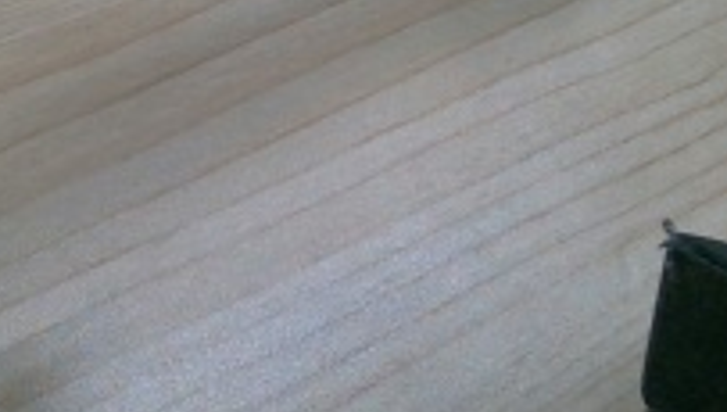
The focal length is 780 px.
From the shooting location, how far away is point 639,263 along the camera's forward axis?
138mm

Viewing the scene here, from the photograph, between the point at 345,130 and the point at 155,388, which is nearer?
the point at 155,388

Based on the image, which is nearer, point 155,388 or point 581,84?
point 155,388

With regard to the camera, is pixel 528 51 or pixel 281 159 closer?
pixel 281 159

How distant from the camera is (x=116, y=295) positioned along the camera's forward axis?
4.52 inches

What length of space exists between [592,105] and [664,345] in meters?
0.067

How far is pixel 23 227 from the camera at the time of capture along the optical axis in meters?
0.116

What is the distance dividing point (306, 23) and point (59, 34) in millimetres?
46

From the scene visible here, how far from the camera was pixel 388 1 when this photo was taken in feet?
0.502

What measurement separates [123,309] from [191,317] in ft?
0.034

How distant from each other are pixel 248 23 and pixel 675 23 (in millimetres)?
84

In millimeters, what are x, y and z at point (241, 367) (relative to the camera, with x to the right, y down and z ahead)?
(-18, 24, 115)

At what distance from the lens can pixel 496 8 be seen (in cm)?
15.8

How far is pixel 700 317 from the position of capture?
88 millimetres

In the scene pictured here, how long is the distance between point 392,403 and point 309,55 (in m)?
0.064

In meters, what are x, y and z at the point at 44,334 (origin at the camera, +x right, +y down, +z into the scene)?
(-0.048, 0.019, 0.110)

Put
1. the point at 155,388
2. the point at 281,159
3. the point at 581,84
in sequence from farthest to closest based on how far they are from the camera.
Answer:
the point at 581,84, the point at 281,159, the point at 155,388

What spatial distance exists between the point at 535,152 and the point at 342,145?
3.4 cm

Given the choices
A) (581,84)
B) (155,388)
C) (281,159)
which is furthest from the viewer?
(581,84)

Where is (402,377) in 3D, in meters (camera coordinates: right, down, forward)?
(0.005, 0.026, 0.120)

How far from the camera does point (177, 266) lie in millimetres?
119

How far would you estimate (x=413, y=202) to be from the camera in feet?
0.440

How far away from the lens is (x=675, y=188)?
0.482ft
